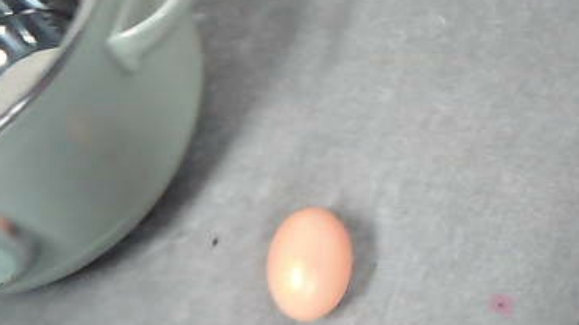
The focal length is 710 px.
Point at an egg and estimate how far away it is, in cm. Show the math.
Pixel: (310, 264)
Edges: (310, 207), (310, 321)
Apparent size = 321 - 207 = 114 px
Actual size ≈ 5.7 cm
Distance from the camera = focal length * actual size / apparent size = 710 * 5.7 / 114 = 35.5 cm
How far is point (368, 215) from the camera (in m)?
0.383
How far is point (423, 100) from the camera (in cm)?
39.8
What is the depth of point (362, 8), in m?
0.433
